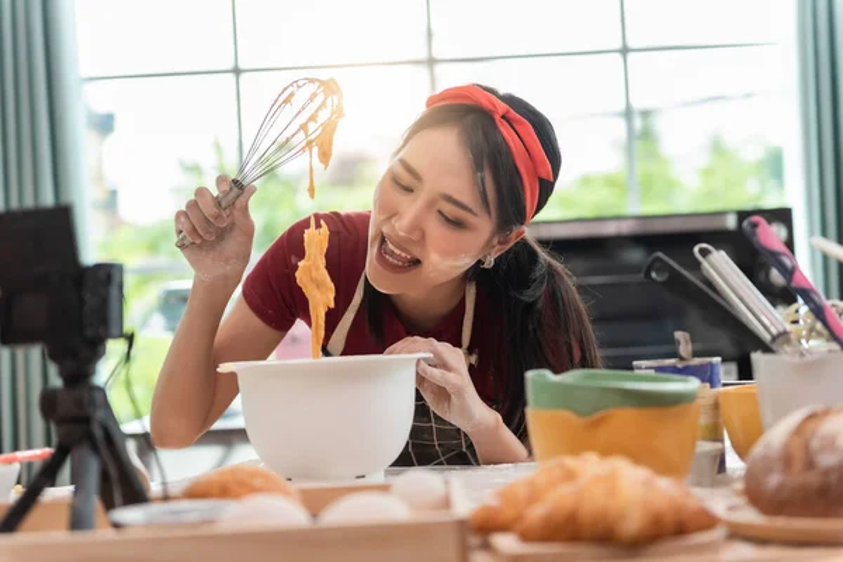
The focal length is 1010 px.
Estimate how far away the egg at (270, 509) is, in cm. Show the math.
Endpoints: (218, 522), (311, 519)
Physical span ≈ 5.1 cm
Apparent span = √((311 - 218)² + (522 - 519)²) = 93 px
Depth = focal length · physical span / apparent span = 1010 · 5.1 / 93 = 55.4 cm
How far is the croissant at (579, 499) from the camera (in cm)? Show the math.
Endpoints: (471, 512), (717, 522)
Physical span ≈ 13.3 cm
Apparent span = √((717 - 471)² + (522 - 512)²) = 246 px
Depth = focal length · physical span / apparent span = 1010 · 13.3 / 246 = 54.6 cm
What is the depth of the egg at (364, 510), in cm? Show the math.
Endpoints: (317, 516), (412, 512)
Physical span ≈ 5.2 cm
Apparent span = √((412 - 317)² + (516 - 512)²) = 95 px
Depth = focal length · physical span / apparent span = 1010 · 5.2 / 95 = 55.3 cm
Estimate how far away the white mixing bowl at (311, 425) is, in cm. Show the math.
Endpoints: (217, 369), (432, 358)
Physical span ≈ 19.8 cm
Apparent span = √((432 - 217)² + (369 - 358)²) = 215 px
Depth = focal length · physical span / apparent span = 1010 · 19.8 / 215 = 93.0 cm
